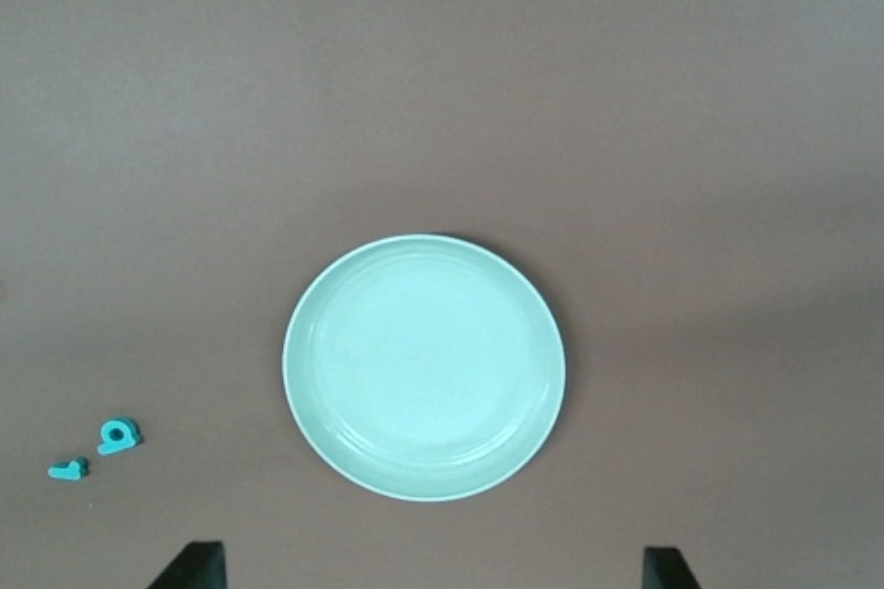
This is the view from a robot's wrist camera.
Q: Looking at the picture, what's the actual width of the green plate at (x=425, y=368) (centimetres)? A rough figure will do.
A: My estimate is 20 centimetres.
